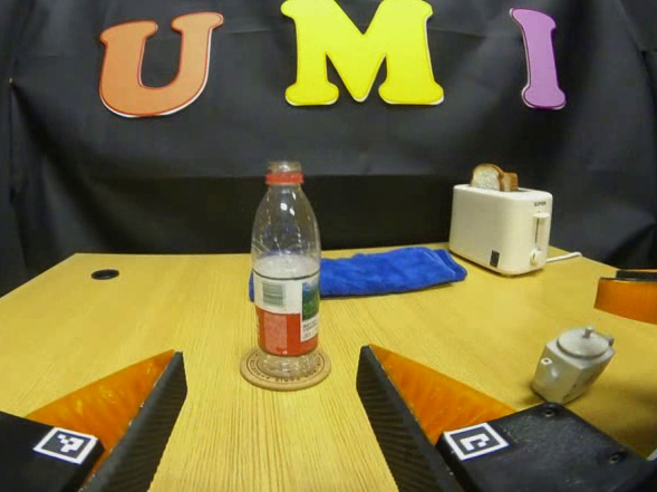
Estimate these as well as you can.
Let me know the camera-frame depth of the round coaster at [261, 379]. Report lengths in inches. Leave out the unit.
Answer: 11.4
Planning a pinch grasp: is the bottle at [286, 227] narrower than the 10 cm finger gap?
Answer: Yes.
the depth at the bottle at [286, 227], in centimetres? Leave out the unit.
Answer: 26.2
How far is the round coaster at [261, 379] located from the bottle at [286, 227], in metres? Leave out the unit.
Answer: 0.167
